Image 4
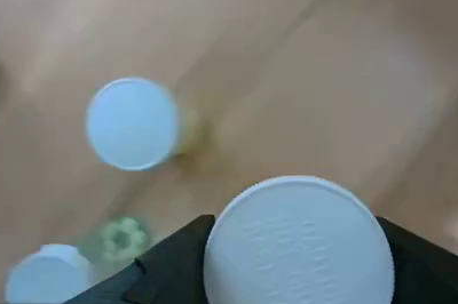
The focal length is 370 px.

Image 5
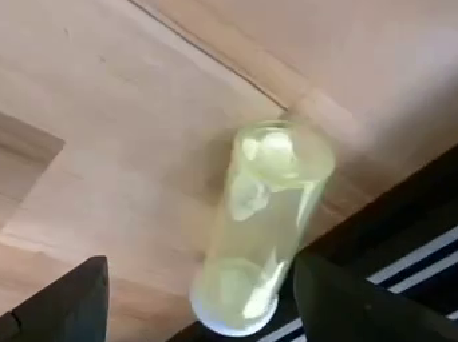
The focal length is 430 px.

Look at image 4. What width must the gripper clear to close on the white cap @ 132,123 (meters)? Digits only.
0.027

